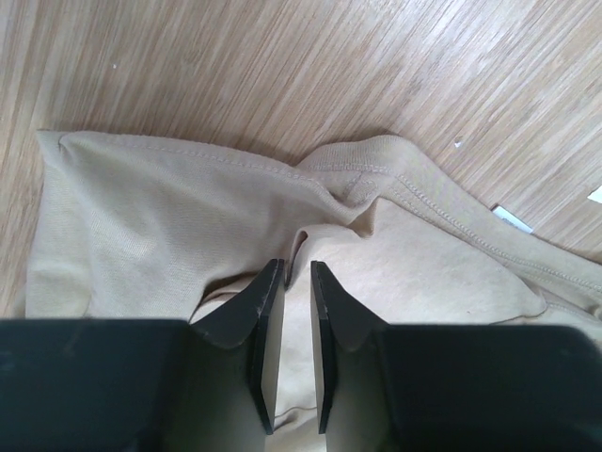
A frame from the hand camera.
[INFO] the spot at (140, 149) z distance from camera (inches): 5.9
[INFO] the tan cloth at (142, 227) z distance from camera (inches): 6.3
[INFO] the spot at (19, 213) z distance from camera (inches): 7.0
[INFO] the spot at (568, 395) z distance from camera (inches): 1.2
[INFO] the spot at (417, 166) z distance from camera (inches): 6.8
